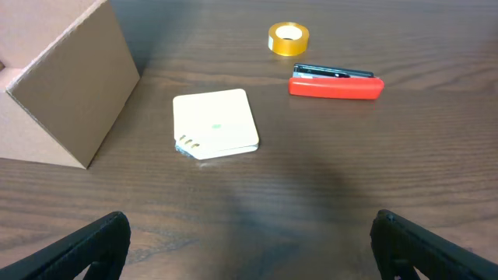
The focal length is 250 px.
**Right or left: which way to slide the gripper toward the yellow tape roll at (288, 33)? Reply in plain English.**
The lateral correction needed for the yellow tape roll at (288, 33) is to the right.

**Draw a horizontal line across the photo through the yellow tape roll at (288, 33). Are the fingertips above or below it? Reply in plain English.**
The fingertips appear below the yellow tape roll at (288, 33) in the photo.

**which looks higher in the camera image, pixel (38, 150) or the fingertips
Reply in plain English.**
Pixel (38, 150) is higher in the camera image.

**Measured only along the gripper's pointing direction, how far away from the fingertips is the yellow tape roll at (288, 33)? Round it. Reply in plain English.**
The forward distance from the fingertips along the gripper's pointing direction to the yellow tape roll at (288, 33) is 0.31 m.

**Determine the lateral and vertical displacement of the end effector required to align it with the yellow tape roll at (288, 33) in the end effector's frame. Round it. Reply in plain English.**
The alignment correction needed for the yellow tape roll at (288, 33) in the end effector's frame is 0.06 m right and 0.06 m up.

